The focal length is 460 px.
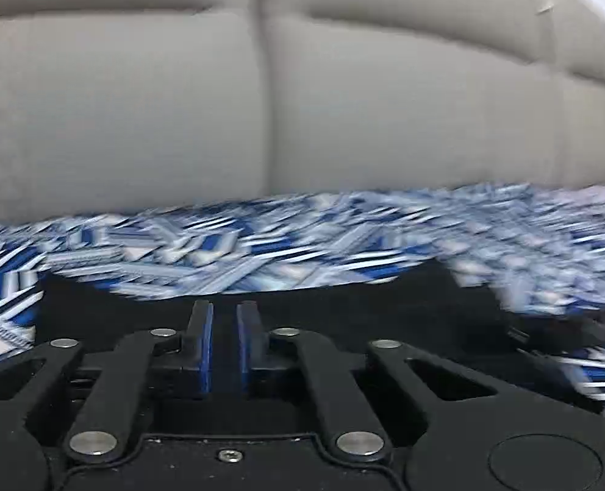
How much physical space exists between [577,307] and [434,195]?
275 mm

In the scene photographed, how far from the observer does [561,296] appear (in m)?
0.374

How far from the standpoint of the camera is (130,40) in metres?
0.419

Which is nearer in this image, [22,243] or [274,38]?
[22,243]

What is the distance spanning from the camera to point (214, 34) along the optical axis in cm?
46.9

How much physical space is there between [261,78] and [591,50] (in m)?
0.784

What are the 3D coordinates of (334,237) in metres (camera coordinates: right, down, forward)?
(0.030, -0.008, 0.430)

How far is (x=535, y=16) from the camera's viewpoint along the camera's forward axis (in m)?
0.694

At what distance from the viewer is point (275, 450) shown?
0.063m

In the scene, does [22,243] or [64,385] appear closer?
[64,385]

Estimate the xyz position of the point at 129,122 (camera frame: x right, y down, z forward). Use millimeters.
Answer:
(-173, -124, 426)

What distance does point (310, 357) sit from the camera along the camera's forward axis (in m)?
0.096

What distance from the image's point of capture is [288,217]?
0.471 meters

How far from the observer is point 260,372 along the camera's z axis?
103mm

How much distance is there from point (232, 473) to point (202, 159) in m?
0.449

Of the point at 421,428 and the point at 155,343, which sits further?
the point at 155,343

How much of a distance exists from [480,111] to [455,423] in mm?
647

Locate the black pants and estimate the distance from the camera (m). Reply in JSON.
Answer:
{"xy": [354, 304], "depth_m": 0.295}
